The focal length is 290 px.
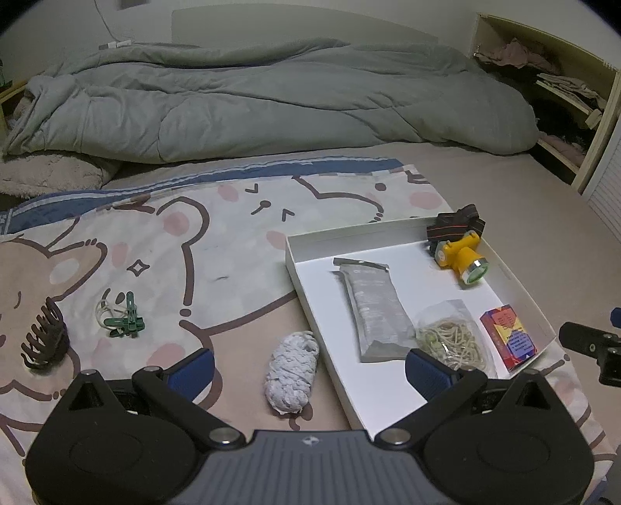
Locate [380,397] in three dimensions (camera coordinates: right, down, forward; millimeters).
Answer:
(75, 121, 286)

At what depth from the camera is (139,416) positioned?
60 millimetres

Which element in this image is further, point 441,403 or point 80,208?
point 80,208

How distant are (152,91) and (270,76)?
0.308 m

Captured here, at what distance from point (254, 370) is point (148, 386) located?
0.739 ft

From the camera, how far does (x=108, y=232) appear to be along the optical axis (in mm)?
396

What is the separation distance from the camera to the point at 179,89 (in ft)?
1.835

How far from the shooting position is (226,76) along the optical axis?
0.600 metres

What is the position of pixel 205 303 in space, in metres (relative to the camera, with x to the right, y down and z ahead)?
(-0.130, 0.025, 0.345)

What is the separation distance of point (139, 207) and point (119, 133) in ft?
0.716

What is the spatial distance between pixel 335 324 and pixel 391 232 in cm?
17.5

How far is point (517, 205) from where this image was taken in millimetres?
618

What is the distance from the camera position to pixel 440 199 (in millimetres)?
516

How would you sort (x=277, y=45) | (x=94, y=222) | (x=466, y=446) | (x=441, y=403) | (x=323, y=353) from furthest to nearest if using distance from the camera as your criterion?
(x=277, y=45) > (x=94, y=222) > (x=323, y=353) > (x=441, y=403) > (x=466, y=446)

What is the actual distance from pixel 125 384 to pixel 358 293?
0.290m

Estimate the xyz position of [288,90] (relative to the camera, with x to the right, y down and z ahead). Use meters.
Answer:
(-0.053, -0.476, 0.601)

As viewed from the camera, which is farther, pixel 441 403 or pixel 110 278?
pixel 110 278

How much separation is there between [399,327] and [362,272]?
88 millimetres

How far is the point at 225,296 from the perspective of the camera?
354 mm

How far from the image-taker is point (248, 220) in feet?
1.431

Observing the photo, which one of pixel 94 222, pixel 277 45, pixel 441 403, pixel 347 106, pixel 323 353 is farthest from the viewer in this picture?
pixel 277 45

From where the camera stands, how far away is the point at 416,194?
1.747 feet

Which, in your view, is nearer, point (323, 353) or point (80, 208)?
point (323, 353)
